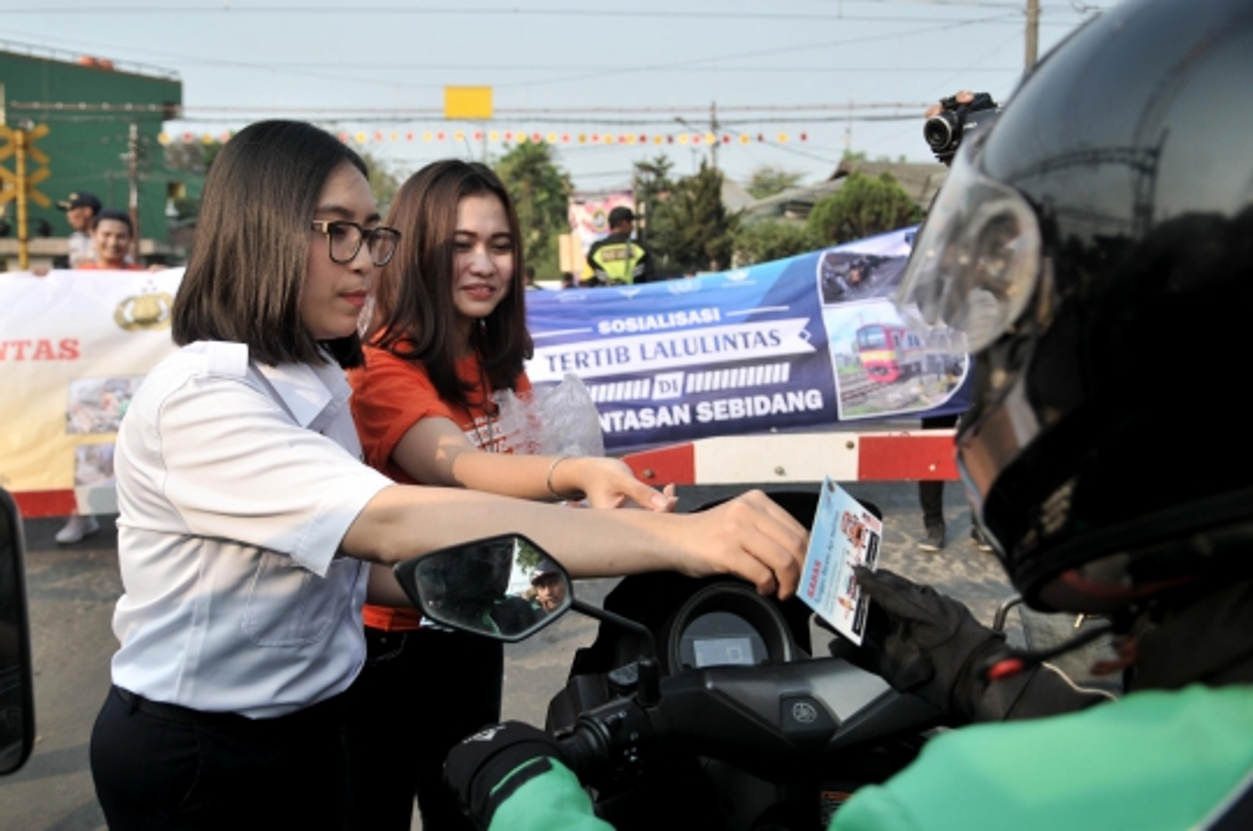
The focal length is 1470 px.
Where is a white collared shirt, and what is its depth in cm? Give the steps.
Pixel: (240, 532)
Opposite edges: (240, 347), (240, 709)
Span in the image = 709 − 347 = 362 px
Real span ≈ 48.4 cm
Distance from the camera = focal length × real span ÷ span in the image = 1470 × 48.4 ÷ 362 = 196.5 cm
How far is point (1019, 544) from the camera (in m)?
1.453
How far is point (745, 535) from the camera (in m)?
1.795
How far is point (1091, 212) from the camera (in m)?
1.410
